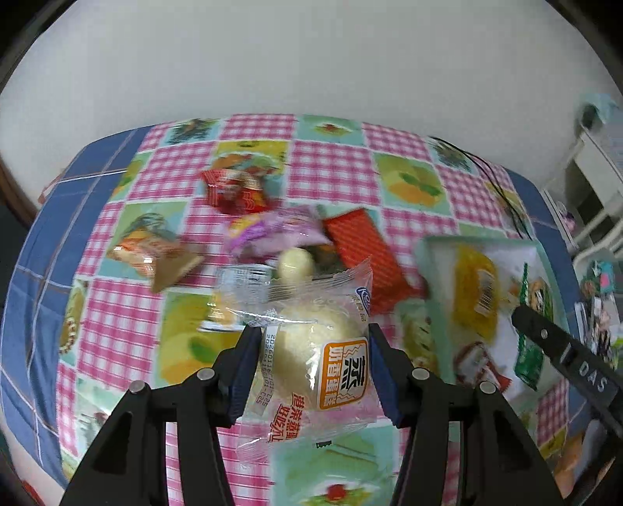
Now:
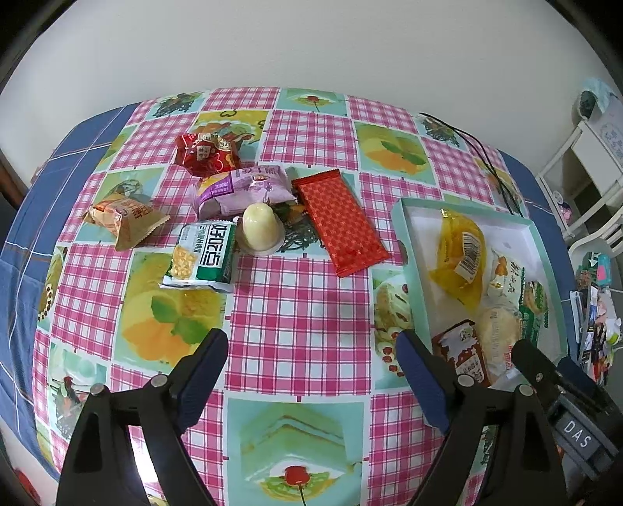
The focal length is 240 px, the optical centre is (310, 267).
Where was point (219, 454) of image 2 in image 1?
[265, 480]
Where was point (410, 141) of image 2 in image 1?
[425, 170]
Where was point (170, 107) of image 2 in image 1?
[186, 133]
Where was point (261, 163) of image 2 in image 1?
[288, 200]
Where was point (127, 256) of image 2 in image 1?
[159, 296]
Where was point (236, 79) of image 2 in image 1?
[250, 102]
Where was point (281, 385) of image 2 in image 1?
hidden
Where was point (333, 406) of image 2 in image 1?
[367, 430]
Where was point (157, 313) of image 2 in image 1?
[197, 355]
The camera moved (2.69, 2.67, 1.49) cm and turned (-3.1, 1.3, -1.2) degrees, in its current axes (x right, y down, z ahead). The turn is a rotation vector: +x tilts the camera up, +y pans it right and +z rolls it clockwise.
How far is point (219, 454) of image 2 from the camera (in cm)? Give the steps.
Same point in image 1: (265, 480)
Lens distortion: too large to triangulate
Estimated depth ≈ 14.1 cm
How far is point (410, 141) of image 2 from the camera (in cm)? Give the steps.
Same point in image 1: (425, 170)
Lens distortion: too large to triangulate
Estimated depth ≈ 31.9 cm
